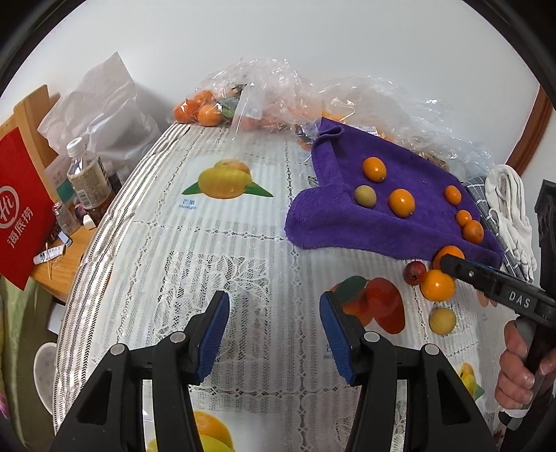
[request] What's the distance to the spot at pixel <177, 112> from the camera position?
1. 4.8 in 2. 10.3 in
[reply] 2.
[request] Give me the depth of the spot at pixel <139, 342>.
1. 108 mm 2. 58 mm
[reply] 1.
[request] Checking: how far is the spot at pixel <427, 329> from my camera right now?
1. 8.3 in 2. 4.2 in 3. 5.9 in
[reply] 3.
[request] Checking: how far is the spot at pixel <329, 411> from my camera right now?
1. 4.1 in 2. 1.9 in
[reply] 1.
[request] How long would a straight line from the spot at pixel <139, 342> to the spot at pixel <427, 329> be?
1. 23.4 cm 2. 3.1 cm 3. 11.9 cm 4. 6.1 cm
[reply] 1.
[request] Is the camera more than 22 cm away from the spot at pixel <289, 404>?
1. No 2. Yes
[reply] 1.
